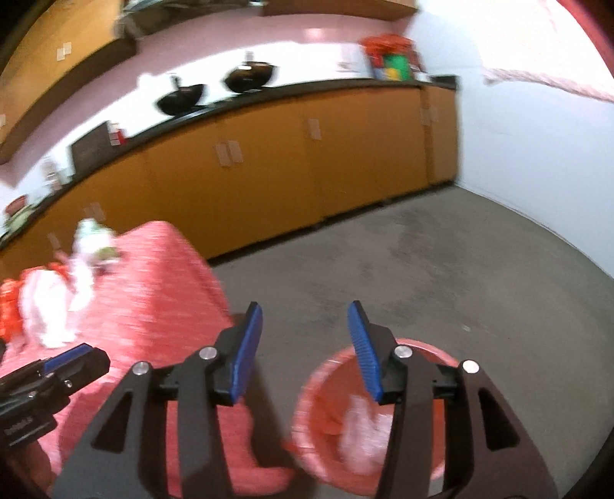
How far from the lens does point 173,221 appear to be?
1006mm

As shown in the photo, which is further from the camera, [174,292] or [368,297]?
[368,297]

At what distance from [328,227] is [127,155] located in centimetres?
112.8

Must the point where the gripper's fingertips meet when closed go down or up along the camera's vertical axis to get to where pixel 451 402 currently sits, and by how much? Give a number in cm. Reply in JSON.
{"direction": "down", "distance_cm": 2.2}

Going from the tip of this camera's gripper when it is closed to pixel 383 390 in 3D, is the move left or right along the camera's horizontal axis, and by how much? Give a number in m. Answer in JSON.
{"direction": "right", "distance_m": 0.025}

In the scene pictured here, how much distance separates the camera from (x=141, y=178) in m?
0.854

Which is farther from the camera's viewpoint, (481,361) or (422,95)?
(422,95)

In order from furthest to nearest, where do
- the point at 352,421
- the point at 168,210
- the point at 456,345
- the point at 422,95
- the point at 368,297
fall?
the point at 422,95 → the point at 168,210 → the point at 368,297 → the point at 456,345 → the point at 352,421

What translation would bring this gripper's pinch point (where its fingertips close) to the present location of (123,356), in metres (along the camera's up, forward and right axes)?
(-0.073, 0.041, -0.189)

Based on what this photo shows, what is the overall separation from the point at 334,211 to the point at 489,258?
84.8cm

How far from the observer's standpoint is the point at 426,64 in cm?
120.6

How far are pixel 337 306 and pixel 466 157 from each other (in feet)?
4.736

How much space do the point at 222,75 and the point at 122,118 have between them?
74.5 cm

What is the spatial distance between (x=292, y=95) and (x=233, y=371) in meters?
1.123

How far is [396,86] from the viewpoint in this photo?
1006 mm

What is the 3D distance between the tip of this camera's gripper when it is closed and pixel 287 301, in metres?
0.800

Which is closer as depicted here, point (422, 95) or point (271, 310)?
point (271, 310)

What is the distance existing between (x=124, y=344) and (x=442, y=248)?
114.1cm

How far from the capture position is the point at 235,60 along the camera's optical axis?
3.711 feet

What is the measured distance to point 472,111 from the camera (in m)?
1.079

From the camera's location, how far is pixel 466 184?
141.1 centimetres

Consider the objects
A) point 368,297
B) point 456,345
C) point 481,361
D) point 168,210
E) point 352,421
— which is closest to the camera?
point 352,421

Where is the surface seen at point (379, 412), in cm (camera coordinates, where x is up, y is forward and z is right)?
(-33.2, 38.2, 15.1)

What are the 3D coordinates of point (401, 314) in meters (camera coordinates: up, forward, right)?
(-0.219, 0.733, 0.324)

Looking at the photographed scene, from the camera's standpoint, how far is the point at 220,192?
1.029 m

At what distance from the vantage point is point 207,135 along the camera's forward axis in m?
0.881

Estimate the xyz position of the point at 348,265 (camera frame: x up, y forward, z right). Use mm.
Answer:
(-67, 1015, 187)
